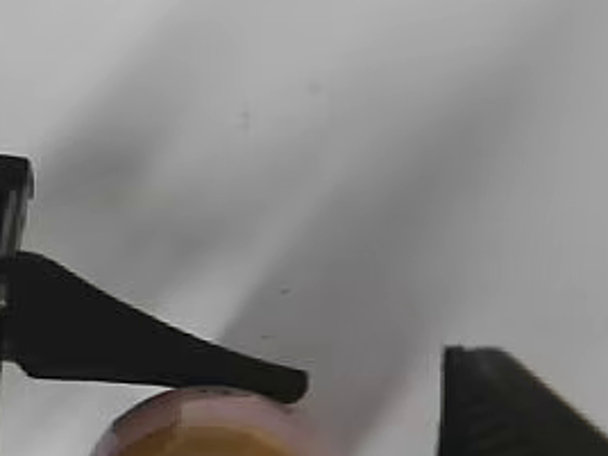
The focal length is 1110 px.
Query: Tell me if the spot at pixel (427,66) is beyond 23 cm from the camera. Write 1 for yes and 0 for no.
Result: 1
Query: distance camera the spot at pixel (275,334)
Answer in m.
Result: Approximately 0.407 m.
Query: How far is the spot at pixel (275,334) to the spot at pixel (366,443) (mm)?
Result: Approximately 50 mm.
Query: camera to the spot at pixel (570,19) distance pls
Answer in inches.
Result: Approximately 16.6 in.
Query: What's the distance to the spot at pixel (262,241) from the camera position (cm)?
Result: Approximately 41.1 cm.
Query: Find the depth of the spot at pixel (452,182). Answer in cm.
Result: Approximately 41.4 cm.
